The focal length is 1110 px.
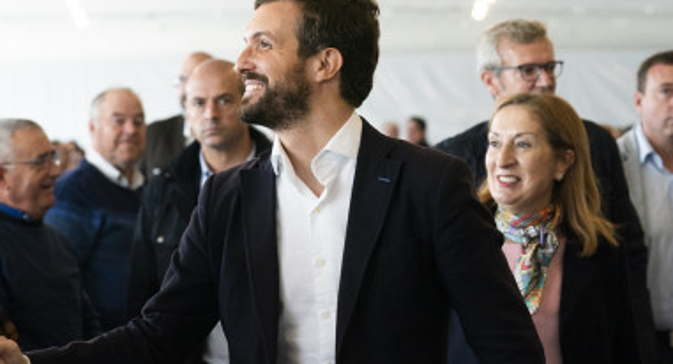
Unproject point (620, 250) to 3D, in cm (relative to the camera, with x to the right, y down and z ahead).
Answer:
(84, 20, 336)

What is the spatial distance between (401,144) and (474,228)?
0.24 m

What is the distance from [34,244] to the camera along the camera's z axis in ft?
12.6

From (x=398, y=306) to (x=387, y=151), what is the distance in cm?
32

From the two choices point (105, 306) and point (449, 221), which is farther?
point (105, 306)

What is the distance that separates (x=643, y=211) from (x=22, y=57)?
2076 cm

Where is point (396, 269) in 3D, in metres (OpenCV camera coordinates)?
(0.11, 0.17, 2.13)

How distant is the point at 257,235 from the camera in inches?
87.5

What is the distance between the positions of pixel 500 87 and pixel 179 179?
1.26m

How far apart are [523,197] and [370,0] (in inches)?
45.7

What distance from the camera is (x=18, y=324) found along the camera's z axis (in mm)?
3723

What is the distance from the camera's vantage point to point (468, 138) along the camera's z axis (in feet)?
13.2

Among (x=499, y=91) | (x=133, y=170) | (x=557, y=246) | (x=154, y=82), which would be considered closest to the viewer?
(x=557, y=246)

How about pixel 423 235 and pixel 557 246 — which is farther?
pixel 557 246

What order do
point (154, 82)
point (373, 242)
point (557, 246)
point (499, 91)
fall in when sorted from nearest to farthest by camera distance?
point (373, 242), point (557, 246), point (499, 91), point (154, 82)

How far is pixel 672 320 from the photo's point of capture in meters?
4.27

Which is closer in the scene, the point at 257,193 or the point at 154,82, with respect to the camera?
the point at 257,193

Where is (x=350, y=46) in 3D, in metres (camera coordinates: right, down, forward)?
(0.03, -0.28, 2.30)

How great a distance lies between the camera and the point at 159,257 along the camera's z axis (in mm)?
3838

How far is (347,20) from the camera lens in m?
2.29

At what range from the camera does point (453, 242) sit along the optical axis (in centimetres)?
213

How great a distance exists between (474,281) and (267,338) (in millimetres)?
410

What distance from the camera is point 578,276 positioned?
3.19m
